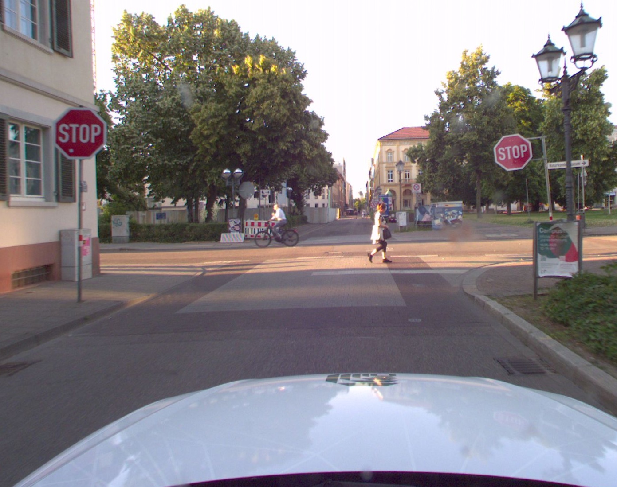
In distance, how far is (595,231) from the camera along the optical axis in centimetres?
1957

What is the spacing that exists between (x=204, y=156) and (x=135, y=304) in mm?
18482

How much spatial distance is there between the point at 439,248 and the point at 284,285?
309 inches

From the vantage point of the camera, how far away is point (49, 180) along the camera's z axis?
10.0m

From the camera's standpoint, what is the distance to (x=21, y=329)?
6330 mm

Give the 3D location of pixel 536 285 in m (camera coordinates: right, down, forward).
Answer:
(4.27, 0.77, 7.63)

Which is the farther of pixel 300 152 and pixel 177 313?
pixel 300 152

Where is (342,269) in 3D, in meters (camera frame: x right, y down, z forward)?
(0.93, 0.63, 10.88)

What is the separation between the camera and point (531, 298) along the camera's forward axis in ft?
21.2

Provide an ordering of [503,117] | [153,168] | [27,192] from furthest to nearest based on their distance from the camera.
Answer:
[503,117] > [153,168] > [27,192]

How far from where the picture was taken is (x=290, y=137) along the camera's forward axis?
2474cm

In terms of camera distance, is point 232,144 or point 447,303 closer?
point 447,303

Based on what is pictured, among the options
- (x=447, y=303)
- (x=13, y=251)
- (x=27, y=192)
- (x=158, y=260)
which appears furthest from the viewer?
(x=158, y=260)

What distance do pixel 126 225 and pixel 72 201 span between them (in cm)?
1347

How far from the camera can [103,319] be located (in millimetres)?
7527

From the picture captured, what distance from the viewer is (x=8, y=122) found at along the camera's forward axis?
28.9 ft

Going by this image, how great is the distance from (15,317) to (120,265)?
306 inches

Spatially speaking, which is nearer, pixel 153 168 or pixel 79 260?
pixel 79 260

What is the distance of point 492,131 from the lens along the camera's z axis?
1381 inches

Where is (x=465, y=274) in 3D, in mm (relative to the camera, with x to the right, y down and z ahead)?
(3700, 709, 9747)

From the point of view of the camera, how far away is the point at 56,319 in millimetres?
6833

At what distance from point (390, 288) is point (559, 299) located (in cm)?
335

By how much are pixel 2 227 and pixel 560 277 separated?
987cm
